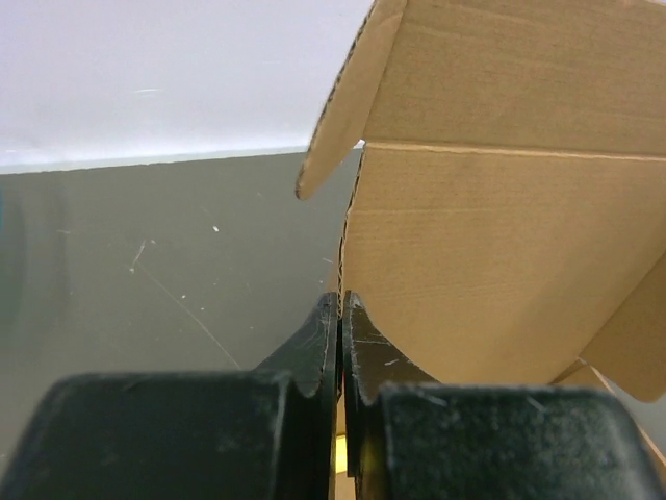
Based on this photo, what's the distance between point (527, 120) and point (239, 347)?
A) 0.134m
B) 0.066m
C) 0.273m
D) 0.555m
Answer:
C
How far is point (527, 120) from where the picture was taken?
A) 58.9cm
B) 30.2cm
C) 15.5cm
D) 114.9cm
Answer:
C
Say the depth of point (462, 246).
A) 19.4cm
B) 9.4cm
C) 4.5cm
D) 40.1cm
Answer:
A
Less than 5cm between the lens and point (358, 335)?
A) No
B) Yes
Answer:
A
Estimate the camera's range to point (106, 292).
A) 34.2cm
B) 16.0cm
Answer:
A
